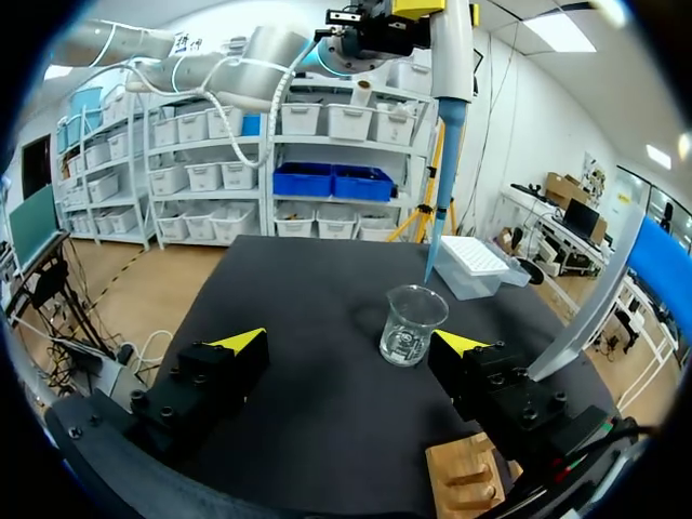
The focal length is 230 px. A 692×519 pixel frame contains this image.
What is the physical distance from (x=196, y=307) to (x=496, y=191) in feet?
9.370

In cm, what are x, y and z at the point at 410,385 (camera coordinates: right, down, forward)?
(6.8, 15.1, 22.3)

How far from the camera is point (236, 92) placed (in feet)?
0.814

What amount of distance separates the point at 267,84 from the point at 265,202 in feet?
4.747

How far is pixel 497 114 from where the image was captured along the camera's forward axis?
175.2 centimetres

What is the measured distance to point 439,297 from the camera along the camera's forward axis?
0.239m

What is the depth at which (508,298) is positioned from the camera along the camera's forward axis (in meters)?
0.371

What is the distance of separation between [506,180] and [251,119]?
2.684 metres

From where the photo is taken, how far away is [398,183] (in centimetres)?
209.7

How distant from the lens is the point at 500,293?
1.270 feet

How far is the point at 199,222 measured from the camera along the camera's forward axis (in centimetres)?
156.0

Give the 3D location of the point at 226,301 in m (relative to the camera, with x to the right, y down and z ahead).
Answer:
(-0.189, 0.073, 0.307)

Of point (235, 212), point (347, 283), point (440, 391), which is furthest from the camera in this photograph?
point (235, 212)

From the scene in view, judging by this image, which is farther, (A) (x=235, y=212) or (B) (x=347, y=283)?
(A) (x=235, y=212)

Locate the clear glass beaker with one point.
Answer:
[411, 325]

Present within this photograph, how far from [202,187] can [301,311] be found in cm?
173.8

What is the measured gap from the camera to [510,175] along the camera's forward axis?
211.6cm

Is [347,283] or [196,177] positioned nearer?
[347,283]
